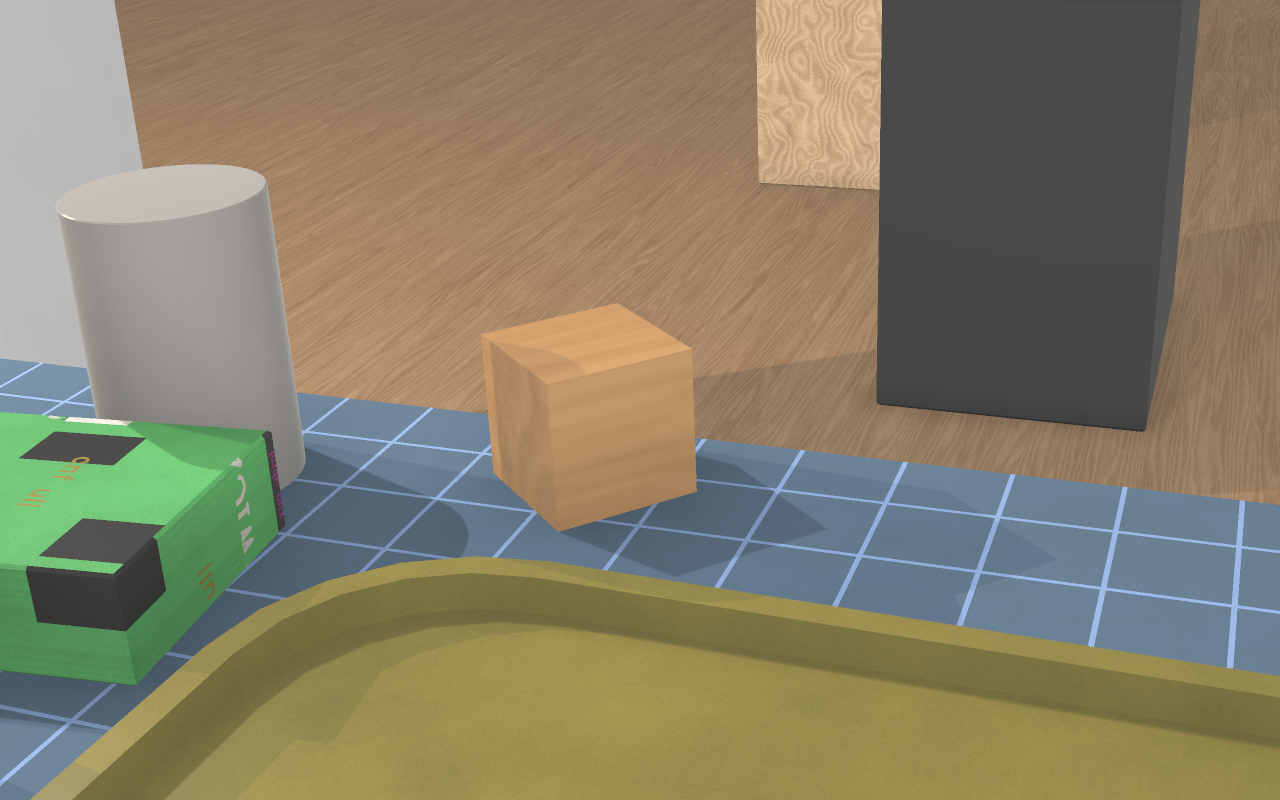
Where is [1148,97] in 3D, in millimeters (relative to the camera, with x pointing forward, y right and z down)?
(1719, 532, -317)

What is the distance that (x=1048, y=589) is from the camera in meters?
0.367

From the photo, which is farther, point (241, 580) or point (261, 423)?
point (261, 423)

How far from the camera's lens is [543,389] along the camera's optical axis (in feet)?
1.277

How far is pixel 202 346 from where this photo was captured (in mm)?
403

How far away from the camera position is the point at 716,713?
0.324 metres

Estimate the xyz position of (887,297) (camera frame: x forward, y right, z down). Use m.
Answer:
(1.909, 0.288, -0.119)

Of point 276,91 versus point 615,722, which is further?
point 276,91

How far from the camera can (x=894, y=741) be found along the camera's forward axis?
31.3 cm

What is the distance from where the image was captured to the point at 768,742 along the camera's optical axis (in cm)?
31.4

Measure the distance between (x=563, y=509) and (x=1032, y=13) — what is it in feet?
4.791

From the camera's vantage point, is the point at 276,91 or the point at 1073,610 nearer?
the point at 1073,610

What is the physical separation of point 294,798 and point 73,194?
0.600ft

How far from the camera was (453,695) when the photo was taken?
0.334 meters

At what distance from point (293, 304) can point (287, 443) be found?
6.587 ft

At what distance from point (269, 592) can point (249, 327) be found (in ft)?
0.228

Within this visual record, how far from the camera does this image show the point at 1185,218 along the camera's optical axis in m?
2.569
